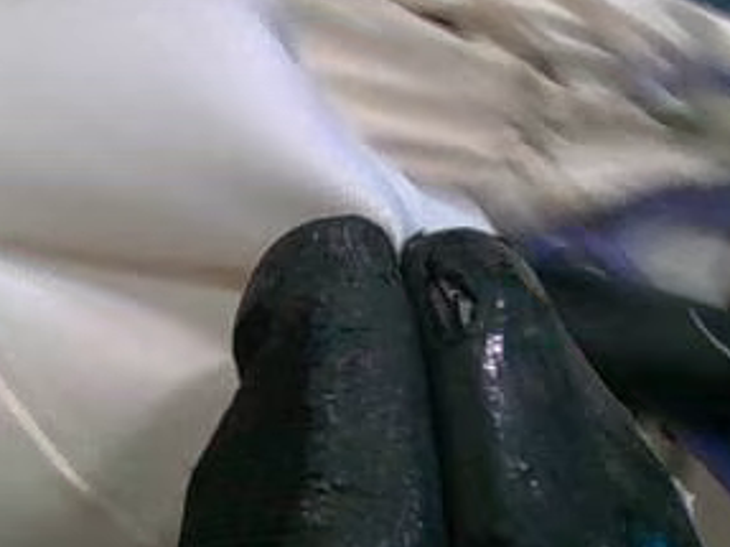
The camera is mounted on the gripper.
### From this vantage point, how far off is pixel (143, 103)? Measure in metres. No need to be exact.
About 0.12 metres.

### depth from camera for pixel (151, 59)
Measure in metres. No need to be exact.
It's about 0.12 metres away.

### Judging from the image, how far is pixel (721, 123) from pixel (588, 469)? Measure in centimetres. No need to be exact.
About 52 centimetres, straight-line.

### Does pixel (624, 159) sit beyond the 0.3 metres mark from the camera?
Yes

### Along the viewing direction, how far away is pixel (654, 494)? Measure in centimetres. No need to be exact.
7 centimetres from the camera.

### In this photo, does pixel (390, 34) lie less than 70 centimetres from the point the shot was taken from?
Yes

